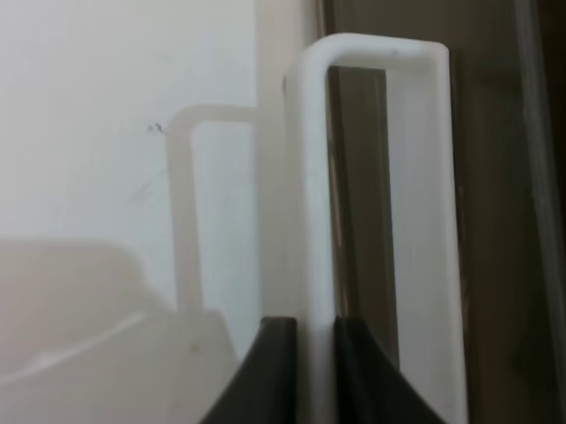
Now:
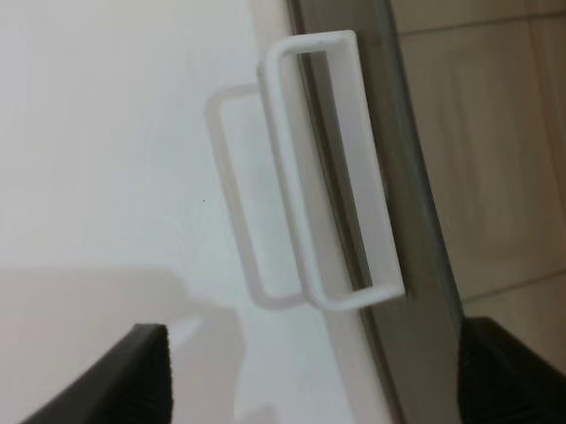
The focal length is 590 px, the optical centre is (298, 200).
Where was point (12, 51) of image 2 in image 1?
out of view
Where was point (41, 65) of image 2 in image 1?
out of view
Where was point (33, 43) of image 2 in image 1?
out of view
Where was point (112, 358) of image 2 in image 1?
on the gripper
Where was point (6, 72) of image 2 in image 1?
out of view
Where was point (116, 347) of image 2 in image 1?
on the gripper
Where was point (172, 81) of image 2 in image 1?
out of view
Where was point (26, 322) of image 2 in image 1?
out of view
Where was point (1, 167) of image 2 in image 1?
out of view
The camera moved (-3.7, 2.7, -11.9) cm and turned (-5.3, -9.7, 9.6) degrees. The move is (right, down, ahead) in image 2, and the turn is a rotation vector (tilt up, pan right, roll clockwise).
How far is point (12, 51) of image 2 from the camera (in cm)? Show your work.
Same point in image 1: out of view, so can't triangulate
Estimated depth ≈ 22.1 cm
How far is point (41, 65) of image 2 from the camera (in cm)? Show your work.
Same point in image 1: out of view, so can't triangulate
Estimated depth ≈ 22.5 cm
